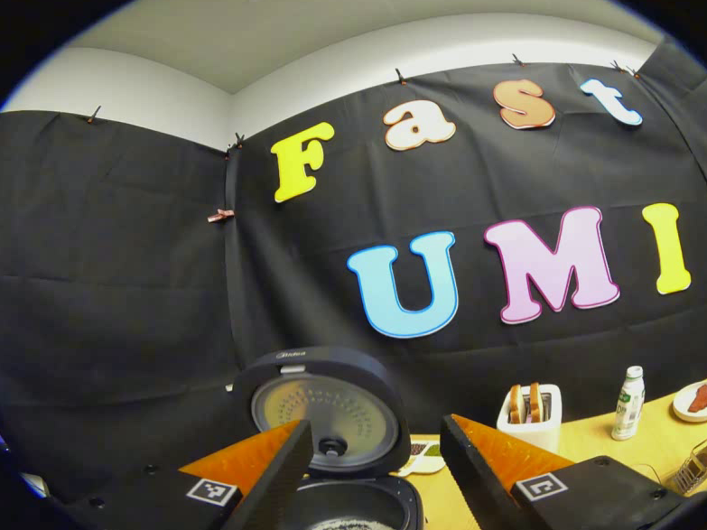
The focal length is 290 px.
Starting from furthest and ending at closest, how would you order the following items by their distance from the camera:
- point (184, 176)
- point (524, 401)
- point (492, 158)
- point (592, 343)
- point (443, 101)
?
point (184, 176), point (443, 101), point (492, 158), point (592, 343), point (524, 401)

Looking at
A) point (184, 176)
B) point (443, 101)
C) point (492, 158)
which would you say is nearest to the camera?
point (492, 158)

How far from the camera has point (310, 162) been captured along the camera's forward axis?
3.328 feet

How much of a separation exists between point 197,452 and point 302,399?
0.768 metres

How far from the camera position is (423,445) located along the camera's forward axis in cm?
62.4

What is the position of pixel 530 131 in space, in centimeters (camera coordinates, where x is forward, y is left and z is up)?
(70.1, -54.6, 49.8)

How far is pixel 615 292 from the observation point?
55.9cm

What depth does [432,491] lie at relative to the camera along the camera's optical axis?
15.69 inches

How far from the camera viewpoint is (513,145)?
725 mm

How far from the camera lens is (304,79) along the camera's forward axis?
3.903 feet

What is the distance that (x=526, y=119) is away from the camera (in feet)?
2.291

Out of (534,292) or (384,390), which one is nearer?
(384,390)

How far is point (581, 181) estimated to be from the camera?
63.4cm

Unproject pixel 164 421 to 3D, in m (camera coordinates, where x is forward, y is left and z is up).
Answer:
(0.644, 0.615, -0.540)

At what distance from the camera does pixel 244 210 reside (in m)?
1.098

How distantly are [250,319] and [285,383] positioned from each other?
0.765m

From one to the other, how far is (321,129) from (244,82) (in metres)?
1.170

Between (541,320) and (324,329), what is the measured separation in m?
0.664

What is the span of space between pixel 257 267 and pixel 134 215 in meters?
0.520

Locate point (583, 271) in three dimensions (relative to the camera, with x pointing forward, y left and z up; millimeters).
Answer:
(613, -631, -5)

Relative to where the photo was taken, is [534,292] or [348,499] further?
[534,292]

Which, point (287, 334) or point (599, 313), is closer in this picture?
point (599, 313)

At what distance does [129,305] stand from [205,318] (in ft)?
0.995
